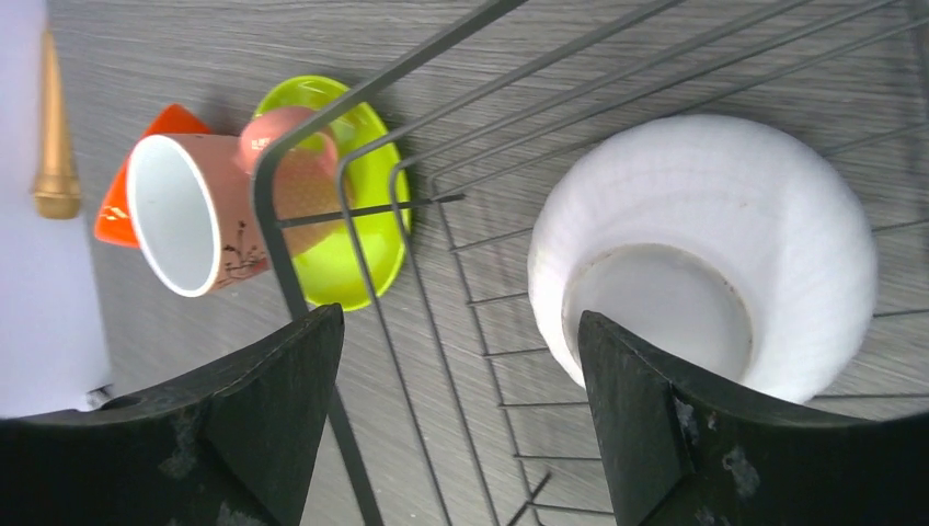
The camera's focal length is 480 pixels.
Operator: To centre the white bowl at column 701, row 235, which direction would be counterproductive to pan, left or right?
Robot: Left.
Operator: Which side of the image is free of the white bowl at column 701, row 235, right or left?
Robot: Left.
